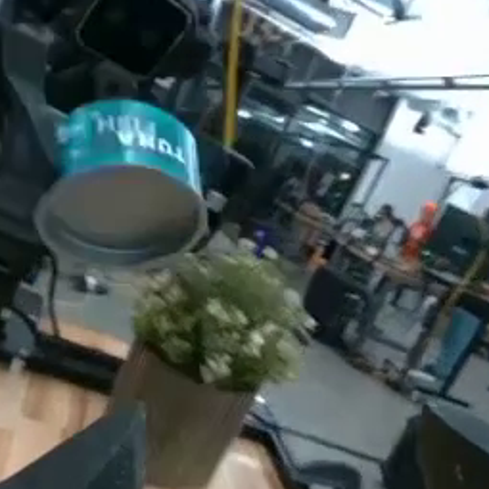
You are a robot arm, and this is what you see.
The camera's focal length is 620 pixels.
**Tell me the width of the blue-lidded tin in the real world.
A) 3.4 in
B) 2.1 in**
B)

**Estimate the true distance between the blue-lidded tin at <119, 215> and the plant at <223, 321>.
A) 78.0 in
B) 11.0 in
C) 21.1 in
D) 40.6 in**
B)

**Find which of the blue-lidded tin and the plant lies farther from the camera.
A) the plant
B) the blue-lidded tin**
A)

